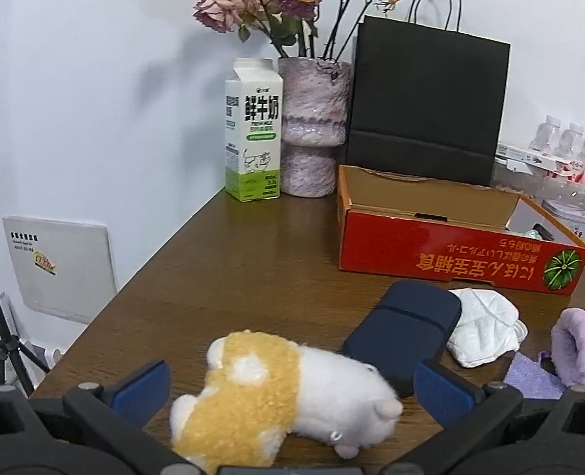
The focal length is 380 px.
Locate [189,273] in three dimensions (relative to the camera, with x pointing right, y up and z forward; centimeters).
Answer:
(-11.3, -3.8, 40.7)

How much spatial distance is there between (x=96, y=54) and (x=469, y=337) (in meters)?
0.901

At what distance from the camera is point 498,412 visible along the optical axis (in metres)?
0.076

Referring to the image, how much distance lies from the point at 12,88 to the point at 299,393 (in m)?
1.091

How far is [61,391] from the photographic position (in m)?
0.230

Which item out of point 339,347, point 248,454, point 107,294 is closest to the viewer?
point 248,454

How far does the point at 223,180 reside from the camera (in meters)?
0.803

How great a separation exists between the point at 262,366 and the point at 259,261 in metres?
0.244

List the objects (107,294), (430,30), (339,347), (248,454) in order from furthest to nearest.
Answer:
(107,294)
(430,30)
(339,347)
(248,454)

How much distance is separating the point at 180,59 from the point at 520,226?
2.382ft

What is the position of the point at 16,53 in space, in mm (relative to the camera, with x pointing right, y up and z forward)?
(-736, 515, 738)

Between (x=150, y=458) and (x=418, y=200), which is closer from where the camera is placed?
(x=150, y=458)

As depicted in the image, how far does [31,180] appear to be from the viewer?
88.0 centimetres

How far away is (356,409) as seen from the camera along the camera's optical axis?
0.630 ft

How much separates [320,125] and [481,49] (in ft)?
1.009

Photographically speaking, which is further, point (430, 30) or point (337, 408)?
point (430, 30)

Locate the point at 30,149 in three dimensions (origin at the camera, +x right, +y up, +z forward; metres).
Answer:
(-0.710, 0.255, 0.843)

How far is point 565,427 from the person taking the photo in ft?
0.215

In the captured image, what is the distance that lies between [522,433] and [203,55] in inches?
31.33

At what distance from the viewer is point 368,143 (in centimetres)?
61.7

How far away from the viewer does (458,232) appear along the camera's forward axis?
39.0 centimetres

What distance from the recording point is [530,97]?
0.628 meters

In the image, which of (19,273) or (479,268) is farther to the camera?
(19,273)
